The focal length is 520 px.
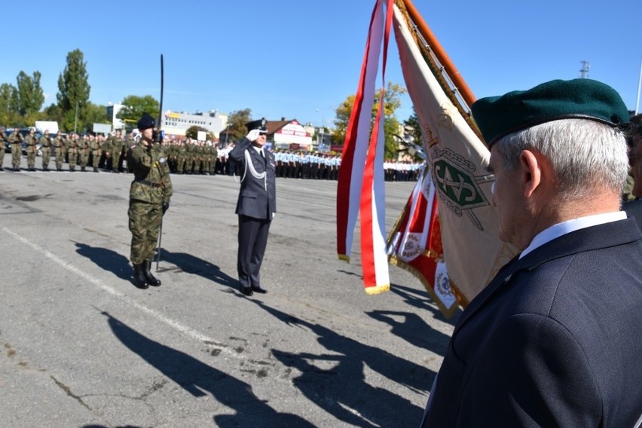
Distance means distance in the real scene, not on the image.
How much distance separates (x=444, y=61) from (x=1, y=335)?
14.6 feet

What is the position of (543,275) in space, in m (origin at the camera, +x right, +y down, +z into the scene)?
(0.45, 0.12, 1.06)

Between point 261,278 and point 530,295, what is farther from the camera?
point 261,278

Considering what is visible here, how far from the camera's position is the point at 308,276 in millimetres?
7535

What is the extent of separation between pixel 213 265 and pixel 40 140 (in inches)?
672

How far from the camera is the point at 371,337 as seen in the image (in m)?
5.38

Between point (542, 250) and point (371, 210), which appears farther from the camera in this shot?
point (371, 210)

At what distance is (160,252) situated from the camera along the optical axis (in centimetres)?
842

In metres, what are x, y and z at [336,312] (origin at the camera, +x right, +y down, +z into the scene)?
(0.18, 1.14, 6.08)

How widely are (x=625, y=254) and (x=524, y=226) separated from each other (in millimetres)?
216

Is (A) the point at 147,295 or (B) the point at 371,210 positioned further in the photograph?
(A) the point at 147,295

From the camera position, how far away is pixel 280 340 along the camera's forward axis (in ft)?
16.7

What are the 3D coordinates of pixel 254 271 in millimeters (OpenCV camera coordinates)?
(-860, 743, 6734)

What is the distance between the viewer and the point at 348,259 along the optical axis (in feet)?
13.1

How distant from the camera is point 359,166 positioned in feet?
12.2

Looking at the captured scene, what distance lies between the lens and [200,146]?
27.7 meters

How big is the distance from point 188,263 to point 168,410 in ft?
14.4

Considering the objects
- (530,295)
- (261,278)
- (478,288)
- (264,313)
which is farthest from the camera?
(261,278)

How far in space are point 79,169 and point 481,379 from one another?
25.9 metres

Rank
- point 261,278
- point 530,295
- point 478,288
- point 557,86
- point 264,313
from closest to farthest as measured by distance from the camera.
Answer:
1. point 530,295
2. point 557,86
3. point 478,288
4. point 264,313
5. point 261,278

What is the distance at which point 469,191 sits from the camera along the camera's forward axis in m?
3.10

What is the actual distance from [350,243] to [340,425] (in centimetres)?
128

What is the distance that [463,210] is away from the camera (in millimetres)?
3203
